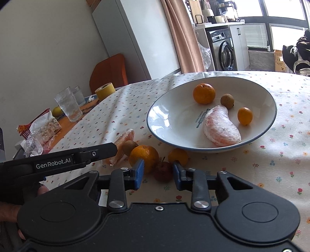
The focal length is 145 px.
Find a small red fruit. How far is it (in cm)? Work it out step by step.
Position in the image: (163, 171)
Edges: (159, 181), (169, 162)
Apparent size = √((169 - 159)² + (181 - 162)²) = 21 px
Actual size ≈ 2.5 cm
Depth = focal length × actual size / apparent size = 145 × 2.5 / 21 = 17.3 cm
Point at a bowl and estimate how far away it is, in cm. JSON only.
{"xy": [165, 124], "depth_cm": 23.2}
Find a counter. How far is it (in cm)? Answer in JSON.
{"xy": [271, 165], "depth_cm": 12.6}
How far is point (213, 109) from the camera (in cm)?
21.5
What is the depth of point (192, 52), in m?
1.088
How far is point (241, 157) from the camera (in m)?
0.153
